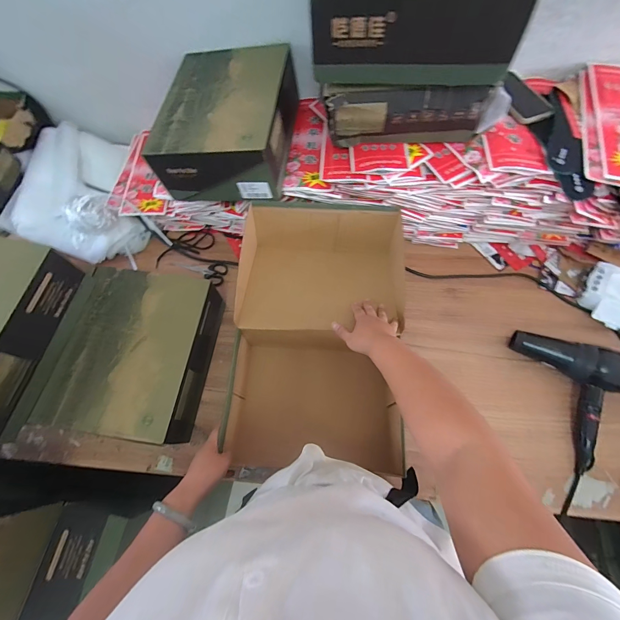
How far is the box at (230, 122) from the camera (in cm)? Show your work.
Edges: (221, 49), (221, 202)
Real size ≈ 33.3 cm
Size in the image = 202 − 49 = 153 px
Focal length ≈ 310 px
Distance = focal length × real size ÷ size in the image = 310 × 33.3 ÷ 153 = 67.5 cm
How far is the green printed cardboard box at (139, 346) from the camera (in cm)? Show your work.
Edges: (150, 273), (106, 436)
Real size ≈ 35.6 cm
Size in the image = √((150 − 106)² + (436 − 273)²) = 169 px
Distance = focal length × real size ÷ size in the image = 310 × 35.6 ÷ 169 = 65.3 cm
